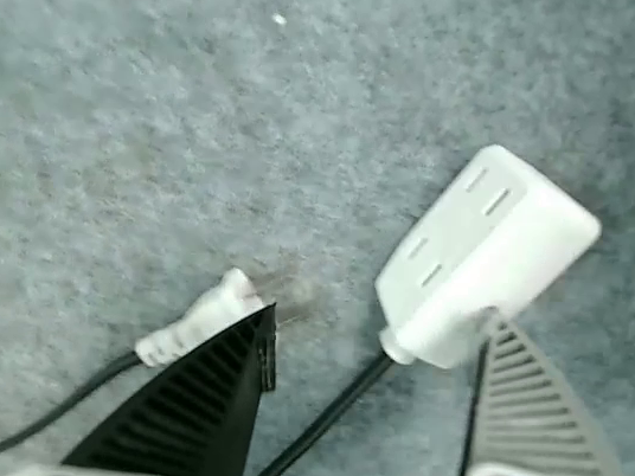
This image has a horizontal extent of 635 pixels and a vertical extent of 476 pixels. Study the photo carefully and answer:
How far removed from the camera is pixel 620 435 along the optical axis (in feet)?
0.55

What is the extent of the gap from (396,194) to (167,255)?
0.06 metres

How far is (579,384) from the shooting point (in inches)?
6.29

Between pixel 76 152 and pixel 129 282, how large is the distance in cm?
3.8

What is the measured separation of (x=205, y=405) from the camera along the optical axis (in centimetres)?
9.7

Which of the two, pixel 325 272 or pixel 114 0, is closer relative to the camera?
pixel 114 0

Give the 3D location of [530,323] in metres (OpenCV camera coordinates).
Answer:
(0.060, 0.024, 0.152)

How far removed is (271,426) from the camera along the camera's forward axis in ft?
0.56

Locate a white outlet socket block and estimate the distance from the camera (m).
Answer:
(488,257), 0.116 m

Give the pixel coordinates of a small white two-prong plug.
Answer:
(205,317)

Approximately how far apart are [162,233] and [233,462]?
0.219 feet

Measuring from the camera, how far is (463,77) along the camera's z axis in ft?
0.42

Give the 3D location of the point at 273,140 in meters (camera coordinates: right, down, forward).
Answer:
(-0.011, -0.025, 0.135)

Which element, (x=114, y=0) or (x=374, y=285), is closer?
(x=114, y=0)

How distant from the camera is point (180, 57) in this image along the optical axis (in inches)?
5.00

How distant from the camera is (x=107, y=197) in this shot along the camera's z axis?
0.458 feet

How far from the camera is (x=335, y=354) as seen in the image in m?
0.16

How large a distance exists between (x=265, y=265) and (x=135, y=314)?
1.64 inches

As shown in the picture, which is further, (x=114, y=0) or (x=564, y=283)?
(x=564, y=283)
